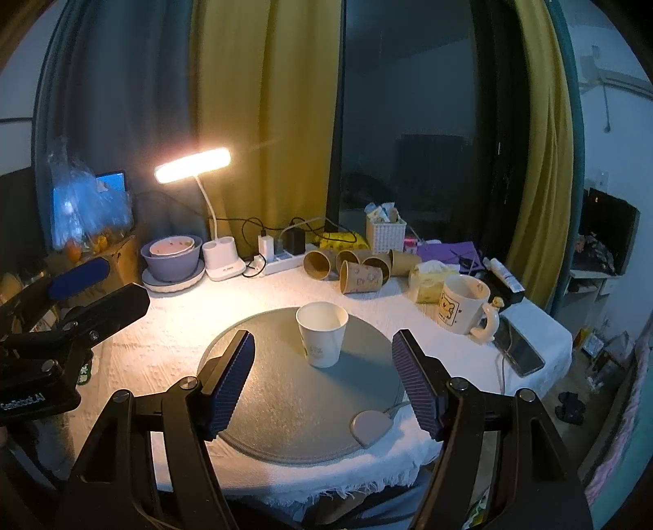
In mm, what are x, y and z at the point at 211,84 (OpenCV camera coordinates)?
(-251, -411, 412)

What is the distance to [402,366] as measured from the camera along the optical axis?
0.099 metres

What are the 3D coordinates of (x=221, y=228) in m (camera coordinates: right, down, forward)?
(-0.267, -0.102, 0.620)

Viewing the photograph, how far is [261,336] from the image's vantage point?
415 millimetres

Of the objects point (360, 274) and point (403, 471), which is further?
point (360, 274)

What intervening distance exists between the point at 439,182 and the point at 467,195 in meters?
0.247

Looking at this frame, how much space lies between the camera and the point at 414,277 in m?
0.531

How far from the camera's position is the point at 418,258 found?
1.967 feet

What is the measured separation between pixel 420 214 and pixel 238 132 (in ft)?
2.622

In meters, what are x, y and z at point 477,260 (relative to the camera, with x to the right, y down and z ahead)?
(0.440, -0.020, 0.624)

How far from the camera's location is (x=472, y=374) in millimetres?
328

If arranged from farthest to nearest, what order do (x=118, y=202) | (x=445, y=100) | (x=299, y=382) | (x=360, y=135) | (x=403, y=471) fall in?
(x=445, y=100) → (x=360, y=135) → (x=118, y=202) → (x=299, y=382) → (x=403, y=471)

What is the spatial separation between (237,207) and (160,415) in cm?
62.4

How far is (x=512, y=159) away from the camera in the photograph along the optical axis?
0.825 meters

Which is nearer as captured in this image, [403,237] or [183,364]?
[183,364]

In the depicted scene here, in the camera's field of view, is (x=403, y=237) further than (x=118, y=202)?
Yes

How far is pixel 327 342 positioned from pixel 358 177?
63.7 cm

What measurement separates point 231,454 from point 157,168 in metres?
0.474

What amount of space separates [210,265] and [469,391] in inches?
25.28

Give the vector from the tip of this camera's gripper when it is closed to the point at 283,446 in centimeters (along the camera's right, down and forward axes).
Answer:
(-4.8, 17.2, 10.7)

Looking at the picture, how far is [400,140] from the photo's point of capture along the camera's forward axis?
2.686 feet

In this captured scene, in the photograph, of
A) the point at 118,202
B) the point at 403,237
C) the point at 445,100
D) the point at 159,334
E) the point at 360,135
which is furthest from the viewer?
the point at 445,100

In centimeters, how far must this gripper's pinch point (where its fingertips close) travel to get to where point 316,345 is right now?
21.6

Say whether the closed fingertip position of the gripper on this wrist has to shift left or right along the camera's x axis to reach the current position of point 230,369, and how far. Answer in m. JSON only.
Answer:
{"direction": "left", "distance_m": 0.037}

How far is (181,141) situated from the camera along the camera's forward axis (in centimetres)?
47.3

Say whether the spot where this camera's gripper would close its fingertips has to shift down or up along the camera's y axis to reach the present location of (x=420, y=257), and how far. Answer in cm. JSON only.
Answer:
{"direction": "up", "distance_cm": 6.2}

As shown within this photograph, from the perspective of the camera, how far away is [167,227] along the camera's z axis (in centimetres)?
61.5
